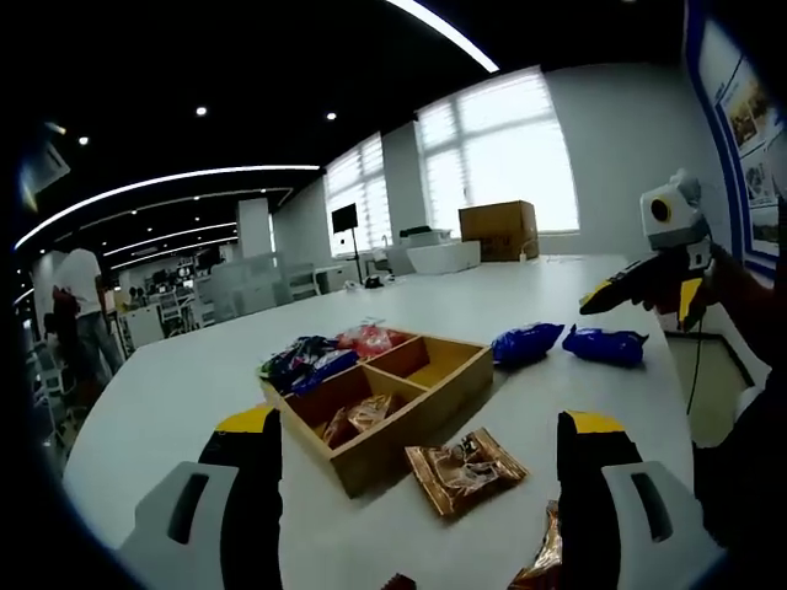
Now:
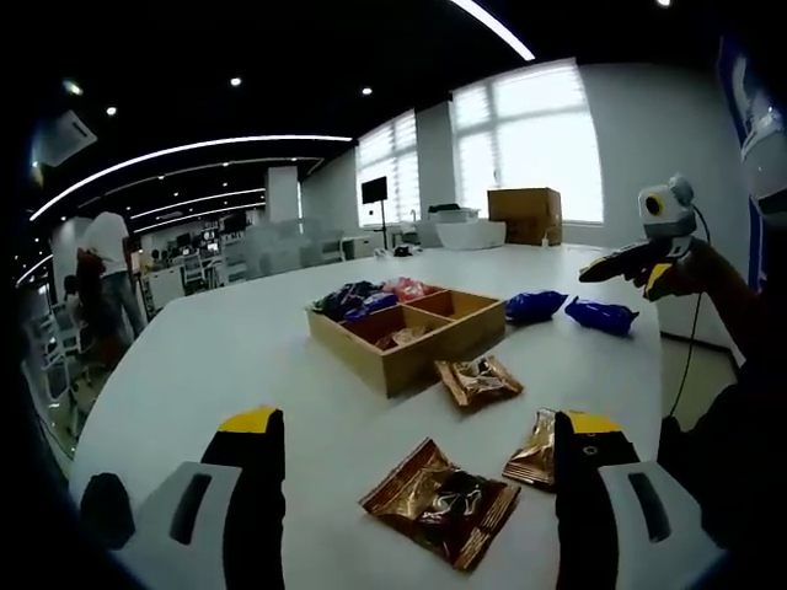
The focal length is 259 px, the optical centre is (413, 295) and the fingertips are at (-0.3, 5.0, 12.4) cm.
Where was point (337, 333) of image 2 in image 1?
[284, 411]
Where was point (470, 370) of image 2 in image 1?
[452, 456]
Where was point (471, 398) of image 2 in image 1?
[456, 503]
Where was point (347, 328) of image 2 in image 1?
[292, 407]
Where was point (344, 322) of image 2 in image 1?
[291, 396]
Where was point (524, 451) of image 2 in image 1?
[529, 570]
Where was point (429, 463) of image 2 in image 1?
out of view
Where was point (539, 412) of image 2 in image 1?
[548, 510]
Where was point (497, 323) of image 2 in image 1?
[483, 376]
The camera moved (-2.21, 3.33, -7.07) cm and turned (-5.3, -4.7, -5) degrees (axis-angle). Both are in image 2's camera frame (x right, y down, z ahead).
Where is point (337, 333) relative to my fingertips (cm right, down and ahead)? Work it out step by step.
In image 1: (284, 411)
Lens distortion: too large to triangulate
Estimated depth ≈ 28.7 cm
Right of the camera ≈ -8.8 cm
Down from the camera ≈ 4.4 cm
Offset = (right, down, depth) - fingertips = (-8.8, 4.4, 28.7) - (-0.3, 5.0, 12.4) = (-8.5, -0.6, 16.3) cm
Between the fingers? no
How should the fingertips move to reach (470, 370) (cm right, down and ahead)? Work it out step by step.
In image 1: (452, 456)
Lens distortion: too large to triangulate
Estimated depth ≈ 23.9 cm
Right of the camera ≈ 5.5 cm
Down from the camera ≈ 7.3 cm
Offset = (right, down, depth) - fingertips = (5.5, 7.3, 23.9) - (-0.3, 5.0, 12.4) = (5.8, 2.3, 11.5) cm
Between the fingers? no
